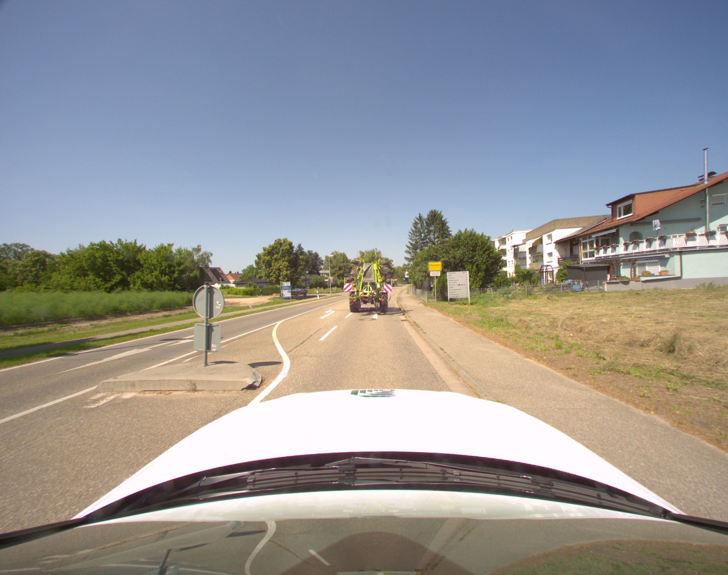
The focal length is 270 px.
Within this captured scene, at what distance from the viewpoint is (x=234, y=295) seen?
165 feet

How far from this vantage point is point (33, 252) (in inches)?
2563

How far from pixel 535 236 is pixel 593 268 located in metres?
29.2

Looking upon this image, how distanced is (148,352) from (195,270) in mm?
65293

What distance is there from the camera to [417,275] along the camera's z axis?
85.2 ft

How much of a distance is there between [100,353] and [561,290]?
25.4 meters

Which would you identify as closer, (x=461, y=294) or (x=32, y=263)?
(x=461, y=294)

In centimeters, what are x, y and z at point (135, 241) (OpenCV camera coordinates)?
(-5221, -976, 6085)

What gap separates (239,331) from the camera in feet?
32.1

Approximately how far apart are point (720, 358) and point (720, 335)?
3464 mm

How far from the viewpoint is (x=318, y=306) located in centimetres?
2258

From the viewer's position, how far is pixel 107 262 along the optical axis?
5582cm

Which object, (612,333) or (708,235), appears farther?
(708,235)

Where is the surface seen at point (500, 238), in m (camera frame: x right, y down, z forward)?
(34.03, -12.13, 70.61)

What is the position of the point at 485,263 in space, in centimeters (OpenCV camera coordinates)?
(1031, -194, 2417)

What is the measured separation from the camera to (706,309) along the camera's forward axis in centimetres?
1134

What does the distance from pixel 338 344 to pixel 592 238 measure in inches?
1345

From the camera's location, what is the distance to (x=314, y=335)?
8771mm

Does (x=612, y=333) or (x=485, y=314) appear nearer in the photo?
(x=612, y=333)

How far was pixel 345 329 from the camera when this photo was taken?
10.2 meters

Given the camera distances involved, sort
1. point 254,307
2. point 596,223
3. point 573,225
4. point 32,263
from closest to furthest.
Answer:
point 254,307 < point 596,223 < point 573,225 < point 32,263

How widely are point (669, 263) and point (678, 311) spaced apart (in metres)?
13.5

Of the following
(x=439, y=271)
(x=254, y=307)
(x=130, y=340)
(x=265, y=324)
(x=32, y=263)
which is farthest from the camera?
(x=32, y=263)
